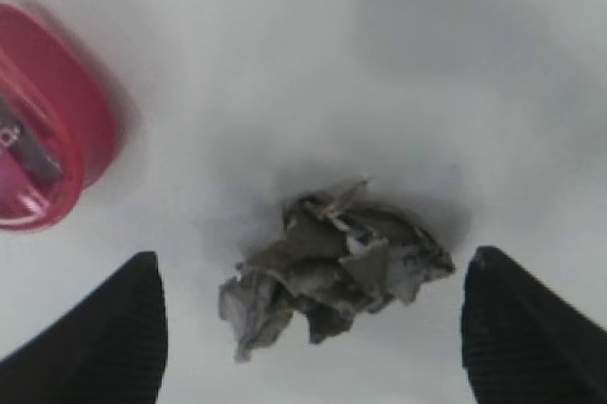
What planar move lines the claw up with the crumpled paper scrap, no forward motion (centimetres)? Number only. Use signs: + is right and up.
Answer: (+0.5, +0.2)
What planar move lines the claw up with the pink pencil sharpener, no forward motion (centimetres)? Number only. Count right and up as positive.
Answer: (-5.5, +3.0)
